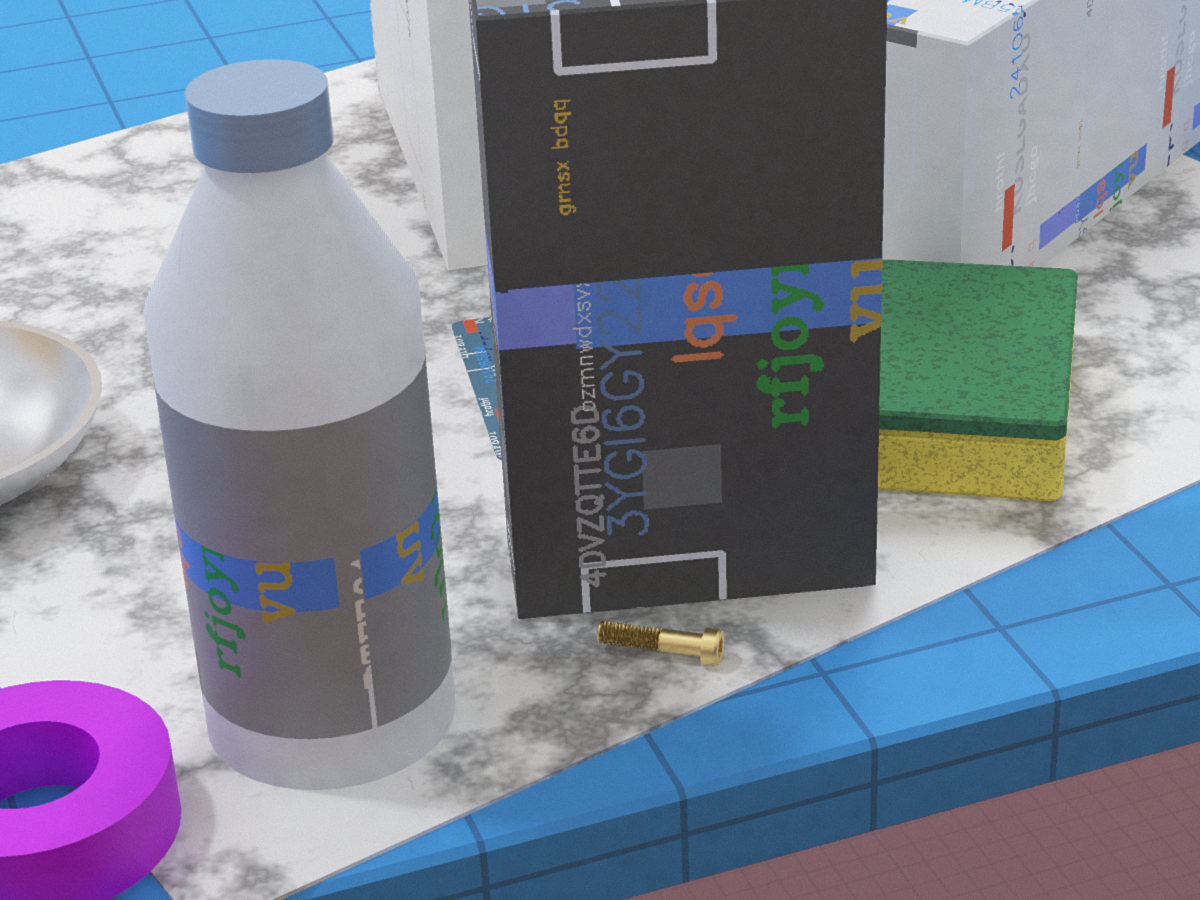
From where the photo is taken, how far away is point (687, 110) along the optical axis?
569mm

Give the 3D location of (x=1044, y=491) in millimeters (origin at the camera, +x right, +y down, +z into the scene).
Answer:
(120, 11, 671)

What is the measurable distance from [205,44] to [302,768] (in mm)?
485

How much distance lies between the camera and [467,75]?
2.541 feet

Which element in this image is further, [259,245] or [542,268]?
[542,268]

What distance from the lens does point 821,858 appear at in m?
1.79

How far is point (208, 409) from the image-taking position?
0.53 m

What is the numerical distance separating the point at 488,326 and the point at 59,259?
157mm

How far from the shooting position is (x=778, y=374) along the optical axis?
607 mm

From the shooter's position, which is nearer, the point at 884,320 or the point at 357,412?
the point at 357,412

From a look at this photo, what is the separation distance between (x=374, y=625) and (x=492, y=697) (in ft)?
0.19

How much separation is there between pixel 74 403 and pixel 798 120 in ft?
0.82

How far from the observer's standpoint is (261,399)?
52.6 centimetres

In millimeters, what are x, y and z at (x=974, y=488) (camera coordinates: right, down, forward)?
(102, 10, 675)

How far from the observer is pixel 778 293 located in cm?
59.6

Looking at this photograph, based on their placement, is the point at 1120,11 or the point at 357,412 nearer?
the point at 357,412

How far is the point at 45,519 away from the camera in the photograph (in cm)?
68.8
